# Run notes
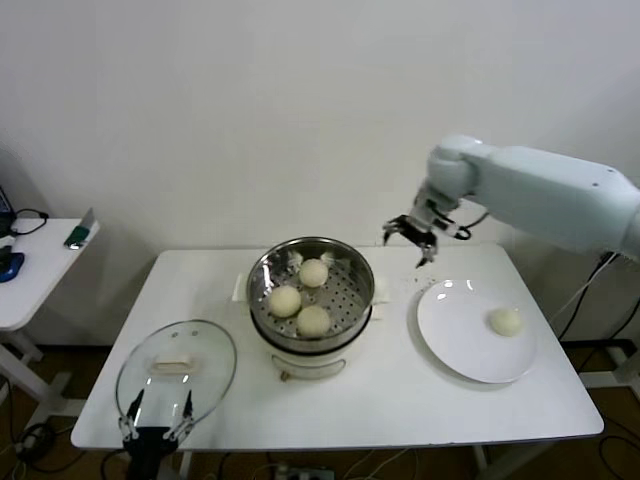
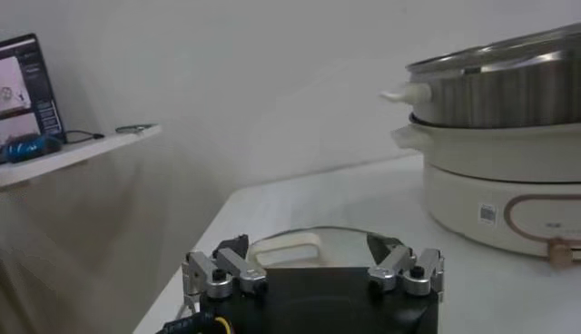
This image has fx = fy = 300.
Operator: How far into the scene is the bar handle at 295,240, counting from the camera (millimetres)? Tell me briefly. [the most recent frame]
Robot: Along the camera's viewing axis, the bar handle at 295,240 is 331 mm out.
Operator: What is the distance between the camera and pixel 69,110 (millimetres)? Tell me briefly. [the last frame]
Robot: Looking through the camera, pixel 69,110 is about 788 mm away.
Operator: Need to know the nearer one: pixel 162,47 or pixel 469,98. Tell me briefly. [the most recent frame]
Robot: Comparing how far pixel 162,47 and pixel 469,98 are from the camera, the nearer is pixel 469,98.
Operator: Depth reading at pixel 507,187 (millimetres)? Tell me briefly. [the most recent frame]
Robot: The estimated depth of pixel 507,187 from the camera is 303 mm.
